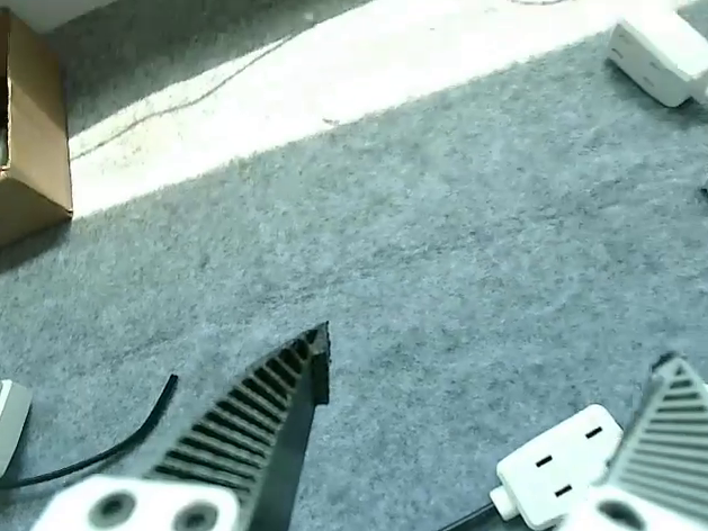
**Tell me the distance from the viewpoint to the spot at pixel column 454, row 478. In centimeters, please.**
21.8 cm.

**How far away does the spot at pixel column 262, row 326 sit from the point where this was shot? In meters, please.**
0.268 m.

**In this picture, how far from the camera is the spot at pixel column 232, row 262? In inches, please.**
11.3 in.

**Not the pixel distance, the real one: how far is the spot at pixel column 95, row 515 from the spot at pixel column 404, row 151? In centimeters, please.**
24.4 cm.

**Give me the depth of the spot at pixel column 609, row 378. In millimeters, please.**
216 mm.

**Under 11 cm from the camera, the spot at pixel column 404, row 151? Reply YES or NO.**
NO.

